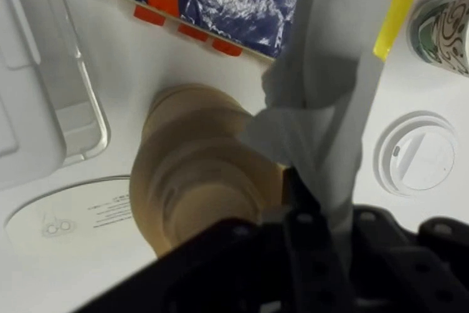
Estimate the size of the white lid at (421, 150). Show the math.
Physical span ≈ 8.3 cm
Edge pixels: (374, 166), (456, 139)
Apparent span = sqrt((456 - 374)^2 + (166 - 139)^2) = 86 px
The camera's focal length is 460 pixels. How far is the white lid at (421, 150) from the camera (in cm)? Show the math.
Distance = focal length * physical span / apparent span = 460 * 8.3 / 86 = 44.4 cm
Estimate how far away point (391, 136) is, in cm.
45.4
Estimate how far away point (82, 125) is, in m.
0.31
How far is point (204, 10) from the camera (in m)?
0.36
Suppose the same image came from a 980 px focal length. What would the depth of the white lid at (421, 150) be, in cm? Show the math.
Distance = focal length * physical span / apparent span = 980 * 8.3 / 86 = 94.6 cm
